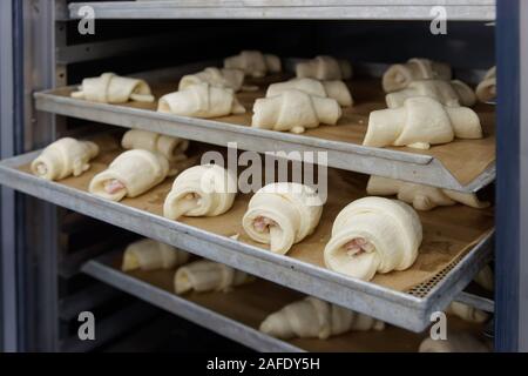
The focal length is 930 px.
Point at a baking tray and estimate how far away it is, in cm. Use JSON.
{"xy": [313, 140], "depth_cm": 93.2}
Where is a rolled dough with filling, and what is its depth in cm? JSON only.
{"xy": [316, 321], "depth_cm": 114.2}
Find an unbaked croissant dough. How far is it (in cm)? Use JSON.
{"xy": [421, 194], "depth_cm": 101.6}
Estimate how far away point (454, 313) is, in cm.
112.7
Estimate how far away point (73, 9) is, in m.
1.14
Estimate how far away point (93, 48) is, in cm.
123.5
